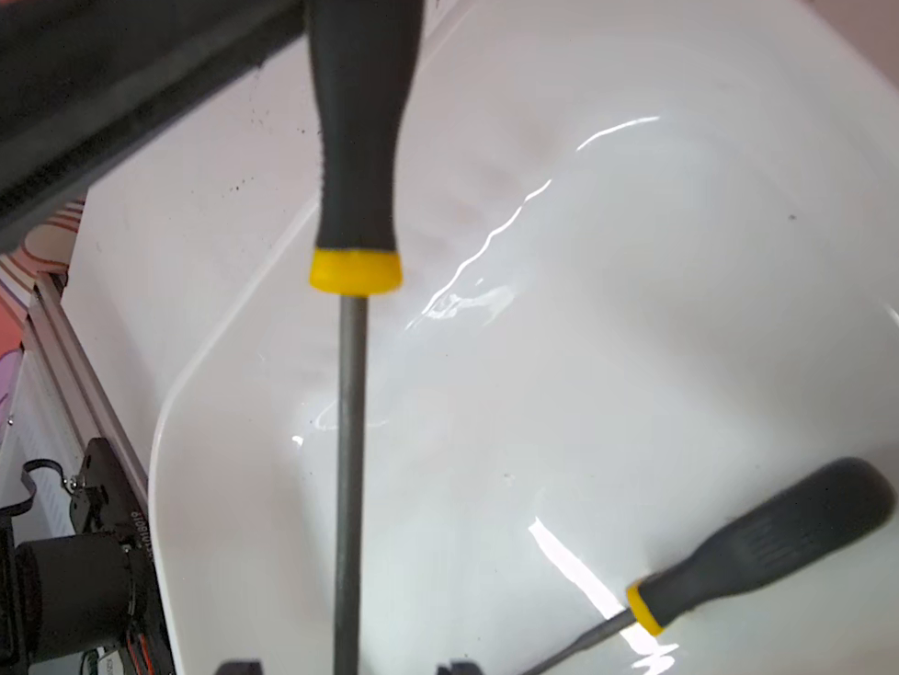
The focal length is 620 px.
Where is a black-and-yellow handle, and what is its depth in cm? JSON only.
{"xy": [839, 503], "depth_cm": 13.1}
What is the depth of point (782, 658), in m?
0.148
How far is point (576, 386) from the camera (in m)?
0.191
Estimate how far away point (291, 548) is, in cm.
26.6
